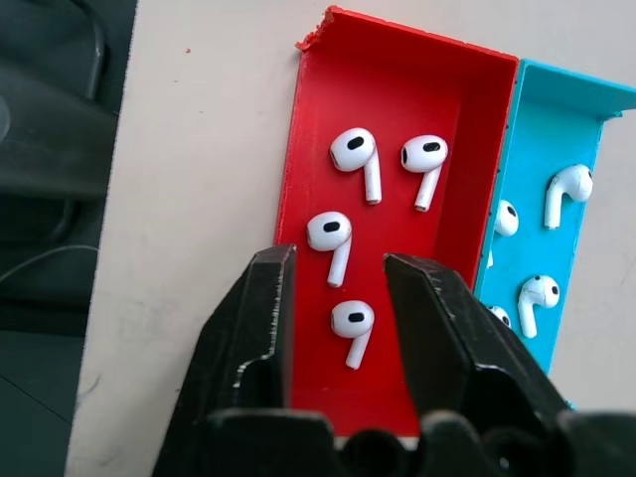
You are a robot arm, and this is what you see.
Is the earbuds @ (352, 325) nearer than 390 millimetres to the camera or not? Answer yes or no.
yes

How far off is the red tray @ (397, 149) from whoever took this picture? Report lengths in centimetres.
16.1 centimetres

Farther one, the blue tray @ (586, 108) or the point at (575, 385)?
the point at (575, 385)

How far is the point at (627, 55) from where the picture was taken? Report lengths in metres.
0.181 metres

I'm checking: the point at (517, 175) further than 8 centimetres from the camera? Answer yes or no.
yes

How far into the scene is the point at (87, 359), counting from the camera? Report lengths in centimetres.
15.1 centimetres

